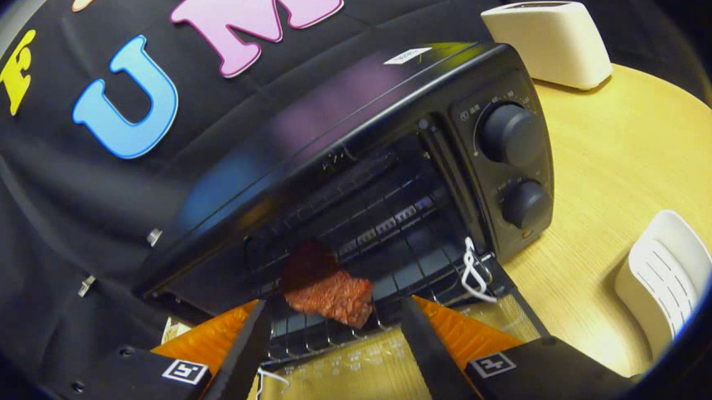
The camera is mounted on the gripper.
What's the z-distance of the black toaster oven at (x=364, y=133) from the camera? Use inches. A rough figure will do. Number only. 4
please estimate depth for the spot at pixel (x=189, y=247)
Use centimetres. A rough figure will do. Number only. 14
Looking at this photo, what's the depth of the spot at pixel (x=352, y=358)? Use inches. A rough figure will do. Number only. 9
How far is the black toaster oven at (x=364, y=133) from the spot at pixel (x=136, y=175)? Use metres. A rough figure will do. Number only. 0.74
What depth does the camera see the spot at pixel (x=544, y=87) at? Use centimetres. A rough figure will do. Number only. 36
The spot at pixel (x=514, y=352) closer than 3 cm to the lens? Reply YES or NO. NO.
